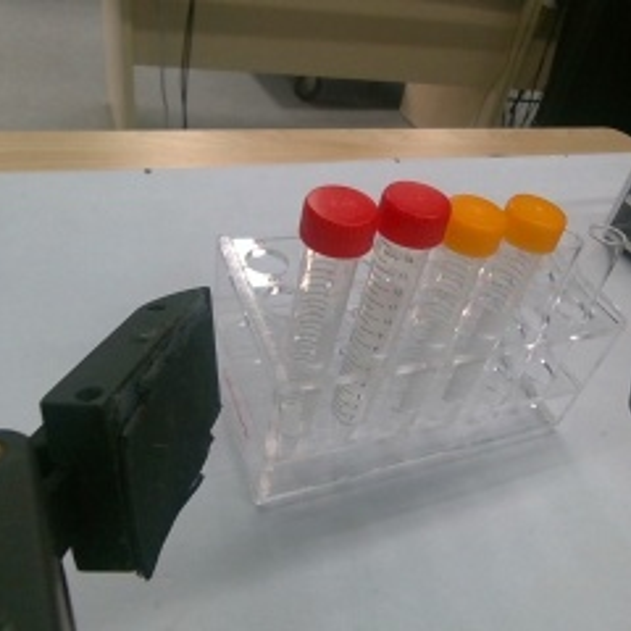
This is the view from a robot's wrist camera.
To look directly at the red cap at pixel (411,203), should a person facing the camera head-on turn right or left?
Left.
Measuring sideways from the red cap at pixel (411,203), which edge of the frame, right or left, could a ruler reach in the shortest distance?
Right.
